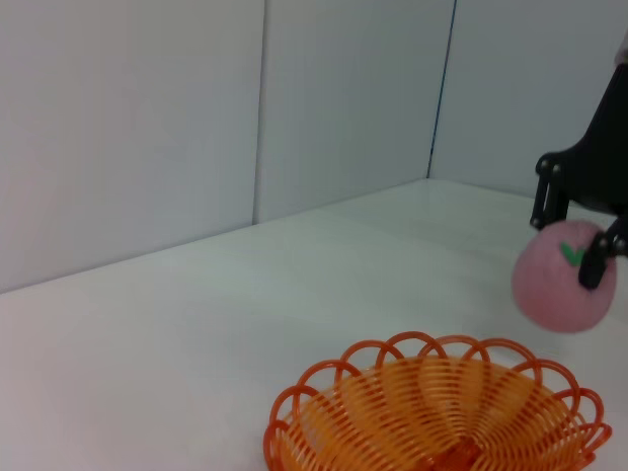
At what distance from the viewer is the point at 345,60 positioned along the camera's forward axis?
67.1cm

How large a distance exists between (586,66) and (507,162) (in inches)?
5.88

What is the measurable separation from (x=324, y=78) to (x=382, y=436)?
44.6 cm

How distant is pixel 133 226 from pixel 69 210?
2.35 inches

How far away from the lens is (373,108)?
73.6 cm

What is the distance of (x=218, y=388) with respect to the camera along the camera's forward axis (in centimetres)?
34.8

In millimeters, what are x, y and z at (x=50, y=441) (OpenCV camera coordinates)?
(-126, 99, 297)

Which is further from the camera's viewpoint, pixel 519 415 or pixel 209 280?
pixel 209 280

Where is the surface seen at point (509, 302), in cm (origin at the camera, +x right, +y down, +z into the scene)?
(15.4, 5.3, 49.0)

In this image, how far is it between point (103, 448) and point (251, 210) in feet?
1.15

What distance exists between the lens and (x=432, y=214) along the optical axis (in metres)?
0.72

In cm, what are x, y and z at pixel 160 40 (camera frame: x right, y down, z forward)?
(-12.0, -15.3, 48.5)

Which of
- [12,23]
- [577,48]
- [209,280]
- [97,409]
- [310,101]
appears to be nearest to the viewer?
[97,409]

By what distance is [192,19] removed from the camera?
50.4 cm

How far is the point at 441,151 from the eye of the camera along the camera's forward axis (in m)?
0.88

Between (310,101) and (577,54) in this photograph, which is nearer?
(310,101)

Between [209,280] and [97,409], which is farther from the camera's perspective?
[209,280]

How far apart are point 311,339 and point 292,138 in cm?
28.5

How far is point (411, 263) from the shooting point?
556mm

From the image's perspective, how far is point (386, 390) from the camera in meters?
0.30

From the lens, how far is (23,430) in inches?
11.91

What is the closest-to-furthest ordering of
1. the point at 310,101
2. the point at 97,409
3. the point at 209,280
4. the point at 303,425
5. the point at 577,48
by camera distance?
1. the point at 303,425
2. the point at 97,409
3. the point at 209,280
4. the point at 310,101
5. the point at 577,48

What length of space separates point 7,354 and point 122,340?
6.5 centimetres
